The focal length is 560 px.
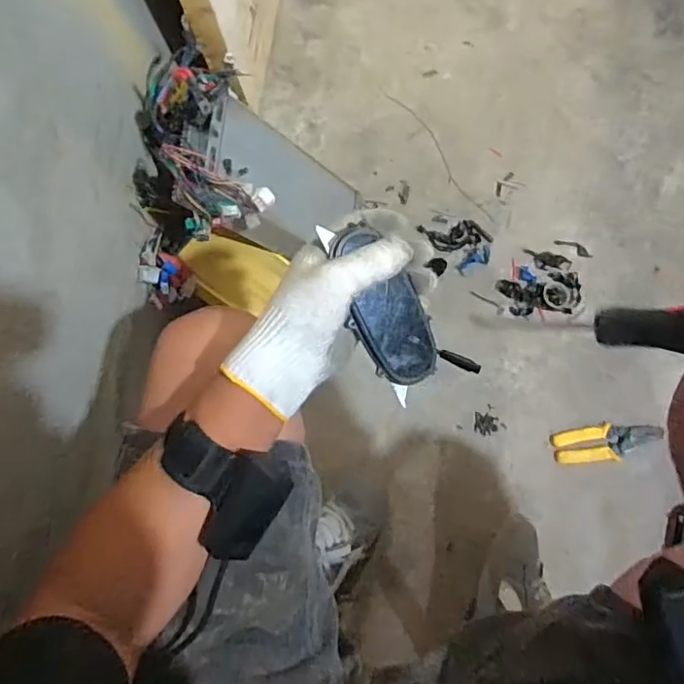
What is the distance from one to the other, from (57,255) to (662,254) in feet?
2.89

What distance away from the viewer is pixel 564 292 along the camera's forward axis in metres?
0.89

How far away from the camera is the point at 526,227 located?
92.5 cm

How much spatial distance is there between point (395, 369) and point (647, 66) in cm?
93.4

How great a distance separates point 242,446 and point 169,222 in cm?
52.2

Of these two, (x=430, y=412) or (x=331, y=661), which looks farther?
(x=430, y=412)

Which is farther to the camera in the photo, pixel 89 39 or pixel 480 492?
pixel 480 492

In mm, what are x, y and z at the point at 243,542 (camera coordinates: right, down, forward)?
(-65, 131, 405)

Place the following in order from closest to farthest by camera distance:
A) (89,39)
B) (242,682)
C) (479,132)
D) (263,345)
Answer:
(263,345)
(242,682)
(89,39)
(479,132)

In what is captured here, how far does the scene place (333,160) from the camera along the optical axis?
3.193ft

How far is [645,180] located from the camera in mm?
939

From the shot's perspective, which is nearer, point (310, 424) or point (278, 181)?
point (278, 181)

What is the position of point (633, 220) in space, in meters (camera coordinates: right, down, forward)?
(0.494, -0.209, 0.911)

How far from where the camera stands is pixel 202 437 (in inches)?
16.08

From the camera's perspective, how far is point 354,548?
2.598ft

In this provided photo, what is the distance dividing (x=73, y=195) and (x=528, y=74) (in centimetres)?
81.0

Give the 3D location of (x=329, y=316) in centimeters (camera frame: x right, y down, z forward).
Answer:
(-0.8, -2.0, 39.4)

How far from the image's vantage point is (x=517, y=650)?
505mm

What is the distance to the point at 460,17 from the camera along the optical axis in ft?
3.33

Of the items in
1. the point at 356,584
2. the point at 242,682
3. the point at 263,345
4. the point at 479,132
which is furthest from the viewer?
the point at 479,132

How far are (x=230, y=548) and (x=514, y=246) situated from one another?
0.69 meters

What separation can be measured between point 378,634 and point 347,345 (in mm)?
550

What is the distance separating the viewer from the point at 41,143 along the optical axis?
1.693ft
